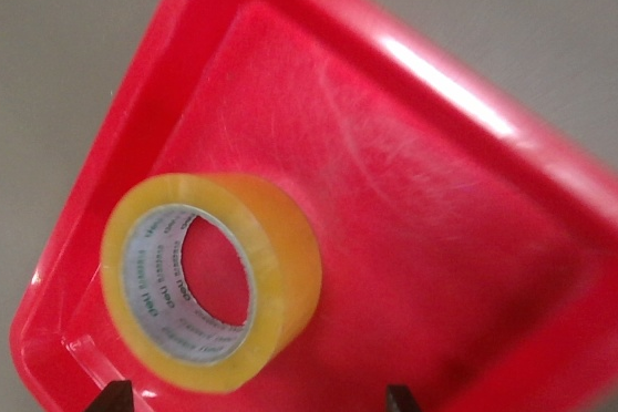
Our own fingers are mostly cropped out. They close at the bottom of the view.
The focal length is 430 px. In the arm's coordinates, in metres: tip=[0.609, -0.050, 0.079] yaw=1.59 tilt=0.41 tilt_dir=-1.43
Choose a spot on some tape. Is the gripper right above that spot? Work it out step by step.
Tape: pixel (198, 352)
Spot straight below the gripper: (332, 319)
Offset right in the picture ≈ -0.065 m
Offset up in the picture ≈ -0.016 m
Picture right, in the arm's axes = (cos(yaw), sin(yaw)) = (cos(1.59), sin(1.59)) = (-0.019, 1.000)
Picture up, in the arm's axes = (-sin(yaw), cos(yaw)) = (-1.000, -0.019)
Move = offset right × picture right + offset up × picture up = -0.065 × (-0.019, 1.000) + (-0.016) × (-1.000, -0.019) = (0.017, -0.065) m
New position = tip + move = (0.609, -0.050) + (0.017, -0.065) = (0.626, -0.115) m
Length of the move = √(0.017² + (-0.065)²) = 0.067 m
Lined up (within 0.02 m)? 0.067 ≥ 0.02, so no
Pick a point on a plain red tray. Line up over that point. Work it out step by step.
Plain red tray: pixel (482, 247)
Spot straight below the gripper: (332, 319)
Offset right in the picture ≈ 0.076 m
Offset up in the picture ≈ 0.047 m
Picture right, in the arm's axes = (cos(yaw), sin(yaw)) = (cos(1.59), sin(1.59)) = (-0.019, 1.000)
Picture up, in the arm's axes = (-sin(yaw), cos(yaw)) = (-1.000, -0.019)
Move = offset right × picture right + offset up × picture up = 0.076 × (-0.019, 1.000) + 0.047 × (-1.000, -0.019) = (-0.048, 0.075) m
New position = tip + move = (0.609, -0.050) + (-0.048, 0.075) = (0.561, 0.025) m
Length of the move = √((-0.048)² + 0.075²) = 0.089 m
Lined up before the move (within 0.02 m)? 0.089 ≥ 0.02, so no
